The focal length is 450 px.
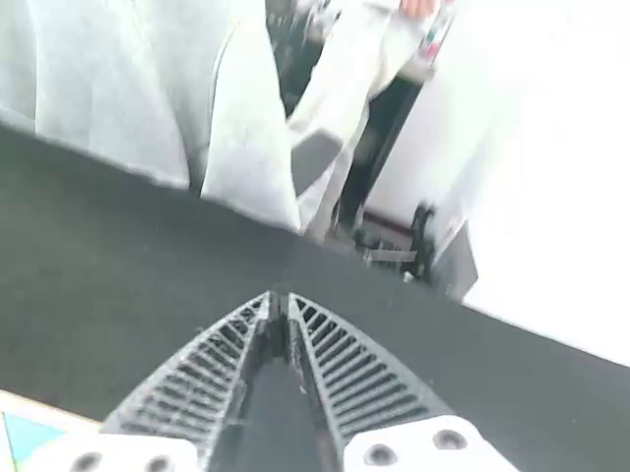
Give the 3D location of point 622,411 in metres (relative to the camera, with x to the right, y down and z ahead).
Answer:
(0.332, 0.193, 0.471)

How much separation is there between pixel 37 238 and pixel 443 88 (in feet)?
5.130

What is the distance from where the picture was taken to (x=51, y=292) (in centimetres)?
36.6

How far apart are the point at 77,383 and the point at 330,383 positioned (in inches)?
11.54

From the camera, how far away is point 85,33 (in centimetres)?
48.9

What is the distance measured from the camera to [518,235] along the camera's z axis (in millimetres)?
954

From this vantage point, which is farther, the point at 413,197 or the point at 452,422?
the point at 413,197

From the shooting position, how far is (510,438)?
40.2cm

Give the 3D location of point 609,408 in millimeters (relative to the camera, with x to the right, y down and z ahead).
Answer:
(316, 188, 469)

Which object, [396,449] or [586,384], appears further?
[586,384]

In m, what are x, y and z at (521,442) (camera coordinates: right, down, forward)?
(0.190, 0.190, 0.402)

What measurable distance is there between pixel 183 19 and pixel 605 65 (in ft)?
2.591

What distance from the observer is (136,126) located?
0.533m

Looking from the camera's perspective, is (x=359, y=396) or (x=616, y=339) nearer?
(x=359, y=396)

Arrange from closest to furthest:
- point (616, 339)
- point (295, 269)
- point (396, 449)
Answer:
point (396, 449)
point (295, 269)
point (616, 339)

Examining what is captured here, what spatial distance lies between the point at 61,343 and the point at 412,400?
1.076 feet

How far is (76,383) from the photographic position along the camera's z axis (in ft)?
1.040

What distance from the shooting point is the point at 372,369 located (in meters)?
0.093

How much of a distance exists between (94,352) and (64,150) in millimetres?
274

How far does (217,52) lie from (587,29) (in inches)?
32.41

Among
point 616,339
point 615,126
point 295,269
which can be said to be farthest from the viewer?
point 615,126

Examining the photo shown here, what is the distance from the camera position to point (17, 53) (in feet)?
1.738

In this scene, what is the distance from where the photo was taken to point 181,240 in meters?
0.457
